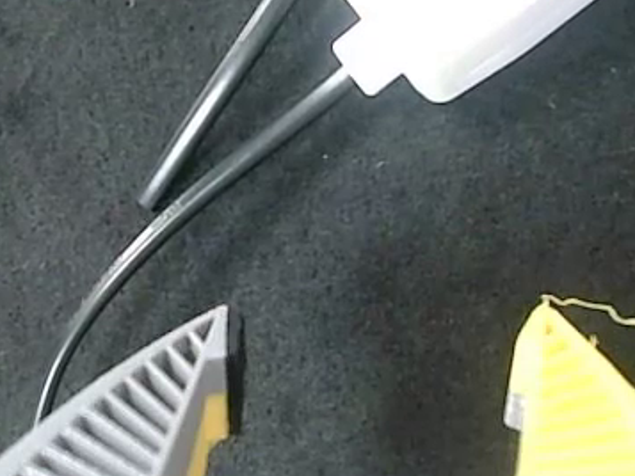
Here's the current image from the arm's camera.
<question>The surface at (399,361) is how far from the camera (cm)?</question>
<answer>Roughly 14.1 cm.</answer>
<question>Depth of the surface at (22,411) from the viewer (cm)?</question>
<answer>Depth: 16.7 cm.</answer>
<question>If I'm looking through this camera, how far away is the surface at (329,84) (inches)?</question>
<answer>It's roughly 5.8 in from the lens.</answer>
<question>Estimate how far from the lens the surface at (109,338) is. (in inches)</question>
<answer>It's 6.3 in away.</answer>
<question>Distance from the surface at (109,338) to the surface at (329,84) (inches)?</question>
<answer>I get 2.6 in.</answer>
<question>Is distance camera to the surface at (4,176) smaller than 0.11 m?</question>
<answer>Nope.</answer>
